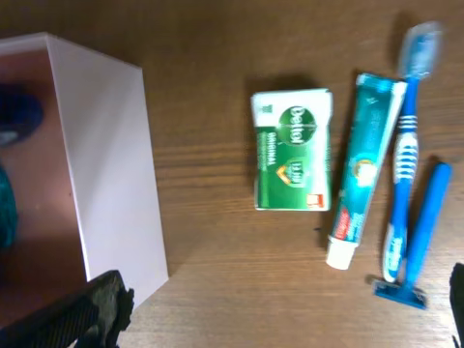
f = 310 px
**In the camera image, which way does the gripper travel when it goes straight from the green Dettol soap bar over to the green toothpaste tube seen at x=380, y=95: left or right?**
Right.

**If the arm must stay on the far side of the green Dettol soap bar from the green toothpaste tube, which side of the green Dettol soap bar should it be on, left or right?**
Left.

